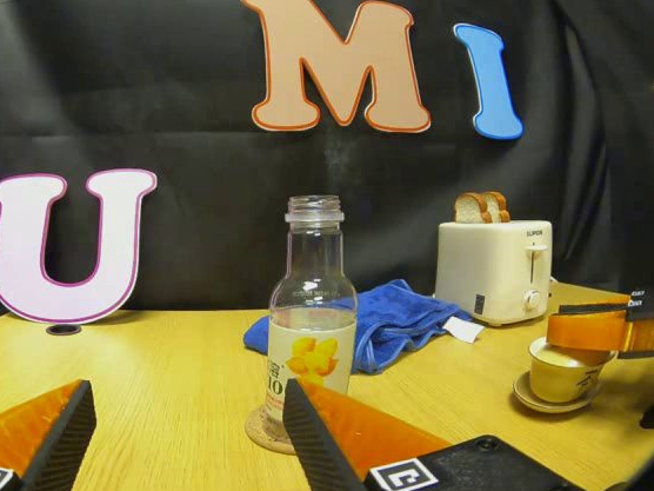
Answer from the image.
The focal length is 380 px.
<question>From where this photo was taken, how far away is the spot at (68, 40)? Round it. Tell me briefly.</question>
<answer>Somewhere near 55 centimetres.</answer>
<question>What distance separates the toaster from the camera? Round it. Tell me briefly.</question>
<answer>Looks like 60 centimetres.</answer>
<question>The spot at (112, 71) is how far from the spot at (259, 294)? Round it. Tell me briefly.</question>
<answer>I'd say 62 centimetres.</answer>
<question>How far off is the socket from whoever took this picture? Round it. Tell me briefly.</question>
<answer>I don't see the socket anywhere in the frame.</answer>
